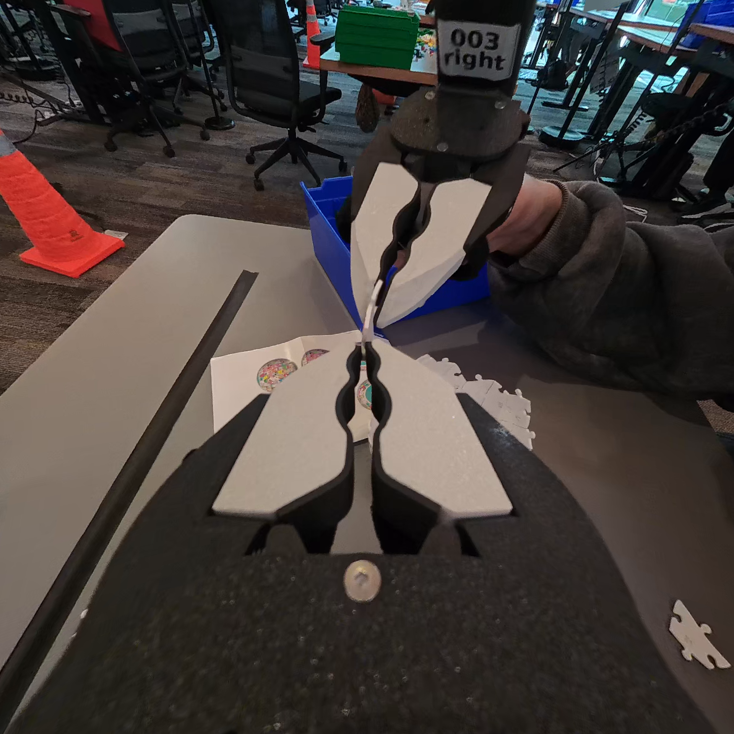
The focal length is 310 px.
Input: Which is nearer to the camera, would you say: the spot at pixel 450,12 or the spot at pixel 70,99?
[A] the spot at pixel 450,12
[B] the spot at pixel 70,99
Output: A
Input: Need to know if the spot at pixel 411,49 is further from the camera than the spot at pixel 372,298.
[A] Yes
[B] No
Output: A
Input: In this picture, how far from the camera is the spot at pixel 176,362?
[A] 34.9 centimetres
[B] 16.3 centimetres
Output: A
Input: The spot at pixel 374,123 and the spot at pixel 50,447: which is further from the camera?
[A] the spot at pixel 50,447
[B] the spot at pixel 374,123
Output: B
